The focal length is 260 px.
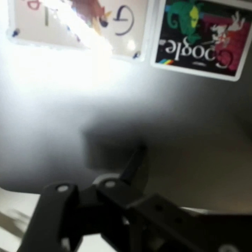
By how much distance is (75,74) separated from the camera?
0.145 meters

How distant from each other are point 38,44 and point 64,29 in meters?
0.016

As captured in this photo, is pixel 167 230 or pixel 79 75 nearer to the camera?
pixel 167 230

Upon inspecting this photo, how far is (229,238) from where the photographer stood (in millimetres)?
69

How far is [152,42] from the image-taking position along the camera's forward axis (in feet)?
0.438

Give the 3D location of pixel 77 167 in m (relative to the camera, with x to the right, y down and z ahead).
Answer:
(-0.030, 0.026, 0.170)

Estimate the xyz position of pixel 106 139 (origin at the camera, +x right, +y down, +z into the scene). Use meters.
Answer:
(-0.012, 0.008, 0.160)

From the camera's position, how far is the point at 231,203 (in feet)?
0.564

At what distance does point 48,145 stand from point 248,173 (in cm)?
12.9

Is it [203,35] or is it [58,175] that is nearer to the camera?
[203,35]

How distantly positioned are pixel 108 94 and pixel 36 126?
0.048 meters

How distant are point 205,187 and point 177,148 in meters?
0.037

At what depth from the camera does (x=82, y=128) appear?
0.520 ft

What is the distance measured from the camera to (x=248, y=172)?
0.160m

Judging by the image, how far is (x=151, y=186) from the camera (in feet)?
0.561

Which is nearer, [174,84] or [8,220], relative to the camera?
[174,84]

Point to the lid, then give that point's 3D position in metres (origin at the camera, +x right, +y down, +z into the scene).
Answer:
(185, 105), at (0.035, -0.012, 0.146)

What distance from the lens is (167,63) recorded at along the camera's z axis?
0.137 m
